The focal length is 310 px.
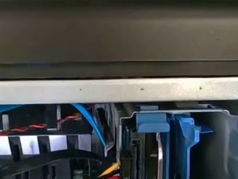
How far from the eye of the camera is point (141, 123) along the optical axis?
160 mm

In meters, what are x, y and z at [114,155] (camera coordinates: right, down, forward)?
(-0.003, 0.041, 0.189)

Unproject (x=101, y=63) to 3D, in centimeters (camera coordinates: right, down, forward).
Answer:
(-0.8, -1.2, 14.2)

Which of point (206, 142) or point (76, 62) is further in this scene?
point (206, 142)

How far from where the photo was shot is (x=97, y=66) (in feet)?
0.47

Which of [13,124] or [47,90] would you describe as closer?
[47,90]

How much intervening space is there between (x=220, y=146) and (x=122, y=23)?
0.380 feet

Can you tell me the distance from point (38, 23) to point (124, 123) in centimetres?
6.9

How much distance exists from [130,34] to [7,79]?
0.196 ft

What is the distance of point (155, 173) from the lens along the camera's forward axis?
17.3 cm

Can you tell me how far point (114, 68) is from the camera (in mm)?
143

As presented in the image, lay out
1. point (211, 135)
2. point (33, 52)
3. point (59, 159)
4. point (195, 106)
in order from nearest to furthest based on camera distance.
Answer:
point (33, 52) → point (195, 106) → point (59, 159) → point (211, 135)

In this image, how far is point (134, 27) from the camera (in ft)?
0.46

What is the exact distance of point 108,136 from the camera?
8.37 inches

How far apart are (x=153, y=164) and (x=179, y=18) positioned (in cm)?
8.0

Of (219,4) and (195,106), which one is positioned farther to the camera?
(195,106)

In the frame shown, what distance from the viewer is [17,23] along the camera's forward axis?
0.445 ft

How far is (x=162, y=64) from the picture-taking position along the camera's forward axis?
0.477 ft

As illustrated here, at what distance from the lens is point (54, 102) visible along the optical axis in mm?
143

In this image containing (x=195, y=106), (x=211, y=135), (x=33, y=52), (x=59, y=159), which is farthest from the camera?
(x=211, y=135)

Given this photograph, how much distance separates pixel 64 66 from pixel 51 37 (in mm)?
14

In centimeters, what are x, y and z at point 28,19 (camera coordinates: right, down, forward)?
(-4.0, -3.1, 13.6)
